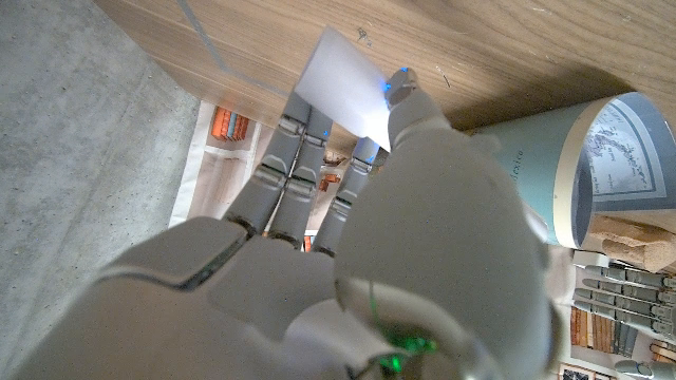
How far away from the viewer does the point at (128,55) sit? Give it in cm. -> roughly 50.6 centimeters
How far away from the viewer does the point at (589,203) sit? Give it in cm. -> roughly 28.6 centimeters
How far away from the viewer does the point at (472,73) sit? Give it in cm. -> roughly 26.3 centimeters
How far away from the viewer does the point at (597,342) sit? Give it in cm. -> roughly 72.8 centimeters
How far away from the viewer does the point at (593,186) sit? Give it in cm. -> roughly 29.8 centimeters
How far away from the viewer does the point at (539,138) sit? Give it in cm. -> roughly 23.1 centimeters
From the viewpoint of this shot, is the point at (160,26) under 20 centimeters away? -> nope
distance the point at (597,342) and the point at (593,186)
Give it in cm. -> roughly 76.8 centimeters
